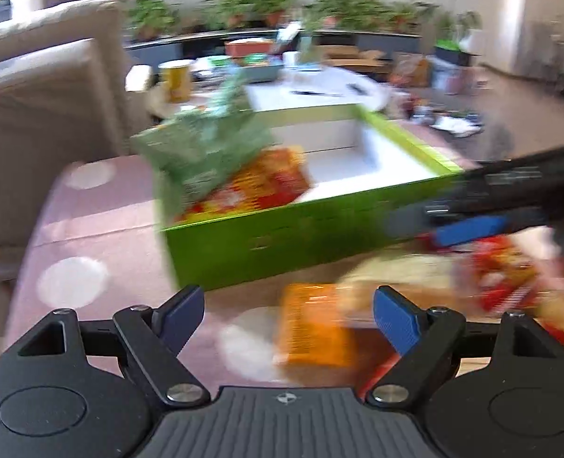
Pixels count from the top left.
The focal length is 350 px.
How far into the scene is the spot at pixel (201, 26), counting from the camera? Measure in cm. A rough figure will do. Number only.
219
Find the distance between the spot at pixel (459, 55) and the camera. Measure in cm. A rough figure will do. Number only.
227
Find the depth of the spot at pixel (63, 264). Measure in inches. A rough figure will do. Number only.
12
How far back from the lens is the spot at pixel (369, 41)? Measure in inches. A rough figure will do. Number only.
96
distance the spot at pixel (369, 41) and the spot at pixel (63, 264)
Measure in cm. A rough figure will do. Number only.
279
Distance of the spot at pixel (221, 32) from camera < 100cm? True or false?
False
